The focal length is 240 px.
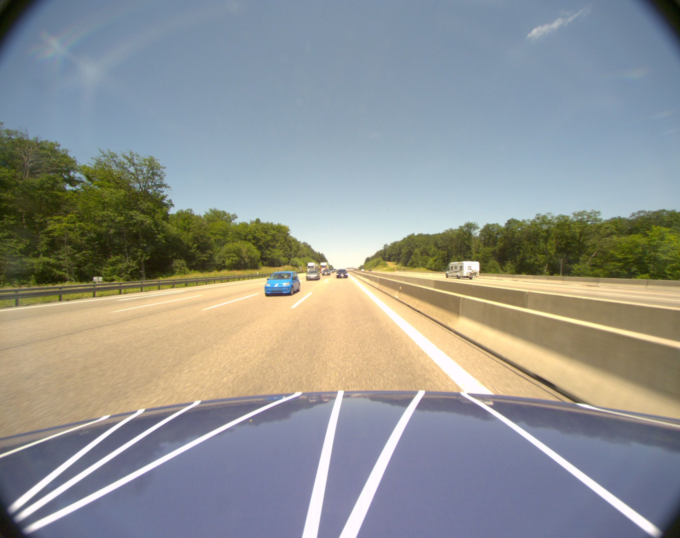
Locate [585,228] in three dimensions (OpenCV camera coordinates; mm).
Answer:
(58100, -10139, 56800)

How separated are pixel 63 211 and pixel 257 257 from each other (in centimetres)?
4227

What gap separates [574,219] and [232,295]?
76.6 m

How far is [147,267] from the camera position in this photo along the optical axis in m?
45.7

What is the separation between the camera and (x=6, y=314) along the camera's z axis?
426 inches

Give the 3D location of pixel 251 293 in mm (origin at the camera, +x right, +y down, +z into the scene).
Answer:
(-6656, 1571, 17666)

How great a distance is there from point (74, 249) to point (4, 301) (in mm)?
36002

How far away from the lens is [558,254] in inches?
2621

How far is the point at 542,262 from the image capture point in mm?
63870

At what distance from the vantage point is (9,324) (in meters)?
8.56

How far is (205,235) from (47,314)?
5580 centimetres

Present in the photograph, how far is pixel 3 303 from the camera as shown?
14.2 metres

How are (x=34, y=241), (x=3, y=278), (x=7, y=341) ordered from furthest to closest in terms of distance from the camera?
(x=34, y=241)
(x=3, y=278)
(x=7, y=341)

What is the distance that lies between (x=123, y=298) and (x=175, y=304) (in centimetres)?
719

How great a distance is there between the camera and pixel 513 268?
254ft

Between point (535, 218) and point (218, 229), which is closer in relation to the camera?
point (535, 218)

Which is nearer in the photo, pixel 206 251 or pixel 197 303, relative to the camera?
pixel 197 303

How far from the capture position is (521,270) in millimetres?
73060

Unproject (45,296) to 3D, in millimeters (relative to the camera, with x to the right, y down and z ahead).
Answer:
(-17312, 1427, 13961)

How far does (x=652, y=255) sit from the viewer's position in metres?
45.1

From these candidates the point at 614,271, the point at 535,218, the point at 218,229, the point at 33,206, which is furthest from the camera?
the point at 218,229

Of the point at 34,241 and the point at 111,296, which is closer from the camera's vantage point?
the point at 111,296

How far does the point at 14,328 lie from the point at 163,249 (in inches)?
2093
